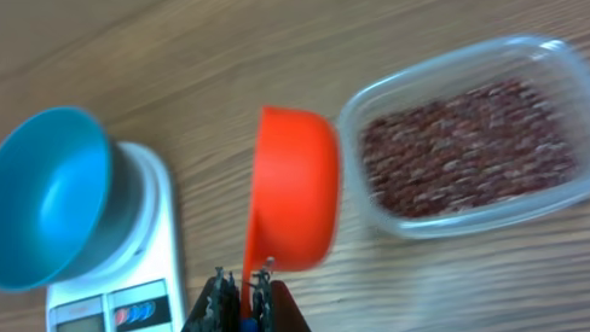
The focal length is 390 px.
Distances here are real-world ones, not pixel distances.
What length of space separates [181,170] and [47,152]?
139mm

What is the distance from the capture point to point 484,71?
0.294 m

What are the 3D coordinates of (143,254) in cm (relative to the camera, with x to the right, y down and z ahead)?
(-14.5, 8.4, 36.6)

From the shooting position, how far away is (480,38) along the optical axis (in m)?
0.359

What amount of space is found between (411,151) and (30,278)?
0.346 m

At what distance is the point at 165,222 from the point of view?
0.370 meters

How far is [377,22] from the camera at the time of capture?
397 millimetres

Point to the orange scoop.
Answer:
(291, 187)

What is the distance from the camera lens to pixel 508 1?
363 mm

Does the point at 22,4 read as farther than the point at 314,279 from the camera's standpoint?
Yes

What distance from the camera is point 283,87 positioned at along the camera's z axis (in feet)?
1.333

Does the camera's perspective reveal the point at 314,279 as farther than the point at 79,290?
No

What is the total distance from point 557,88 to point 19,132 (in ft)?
1.481

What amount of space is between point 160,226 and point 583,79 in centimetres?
34.5

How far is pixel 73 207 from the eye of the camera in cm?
39.0

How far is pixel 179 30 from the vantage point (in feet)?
1.589

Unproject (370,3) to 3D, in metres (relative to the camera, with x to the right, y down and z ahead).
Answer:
(0.077, -0.168, 0.408)

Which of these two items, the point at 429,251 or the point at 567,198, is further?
the point at 429,251
